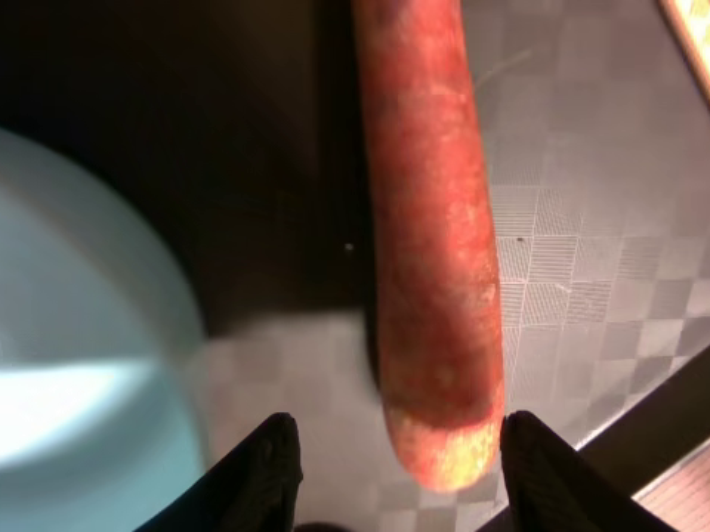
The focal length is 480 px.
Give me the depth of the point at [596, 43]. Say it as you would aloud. four inches
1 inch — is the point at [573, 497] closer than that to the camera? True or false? false
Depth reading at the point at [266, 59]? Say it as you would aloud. four inches
